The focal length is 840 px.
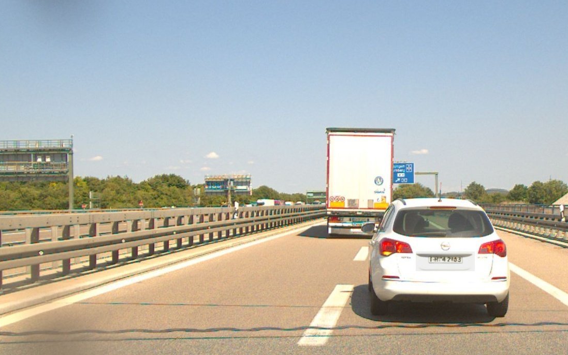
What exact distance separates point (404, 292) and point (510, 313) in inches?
55.4

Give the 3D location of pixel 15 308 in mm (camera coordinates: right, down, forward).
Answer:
(-3497, 1643, 11288)

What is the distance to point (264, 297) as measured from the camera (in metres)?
12.6

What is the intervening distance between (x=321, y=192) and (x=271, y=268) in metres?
13.5

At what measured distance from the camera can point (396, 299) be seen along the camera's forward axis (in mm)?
9325

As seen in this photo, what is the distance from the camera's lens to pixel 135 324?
10.1 metres

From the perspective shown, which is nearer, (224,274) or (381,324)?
(381,324)

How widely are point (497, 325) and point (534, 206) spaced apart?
34.5 metres

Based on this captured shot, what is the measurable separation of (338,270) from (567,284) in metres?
4.82

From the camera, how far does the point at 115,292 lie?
13.5 m

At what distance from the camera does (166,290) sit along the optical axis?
44.7 feet

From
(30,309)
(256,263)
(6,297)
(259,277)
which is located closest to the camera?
(30,309)

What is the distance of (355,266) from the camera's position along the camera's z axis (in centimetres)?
1839

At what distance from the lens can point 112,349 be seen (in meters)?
8.47

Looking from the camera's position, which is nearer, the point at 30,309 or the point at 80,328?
the point at 80,328

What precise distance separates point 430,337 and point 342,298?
3.61 m

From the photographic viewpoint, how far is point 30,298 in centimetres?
1203

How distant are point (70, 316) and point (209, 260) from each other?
30.8ft

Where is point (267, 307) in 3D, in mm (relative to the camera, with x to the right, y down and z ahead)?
(-228, 1714, 11632)

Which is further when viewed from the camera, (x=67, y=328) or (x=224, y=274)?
(x=224, y=274)

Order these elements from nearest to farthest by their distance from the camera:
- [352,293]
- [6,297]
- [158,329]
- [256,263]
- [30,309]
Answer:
1. [158,329]
2. [30,309]
3. [6,297]
4. [352,293]
5. [256,263]

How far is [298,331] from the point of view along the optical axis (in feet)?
30.8

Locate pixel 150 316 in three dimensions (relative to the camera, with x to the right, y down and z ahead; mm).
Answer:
(-1685, 1679, 10741)
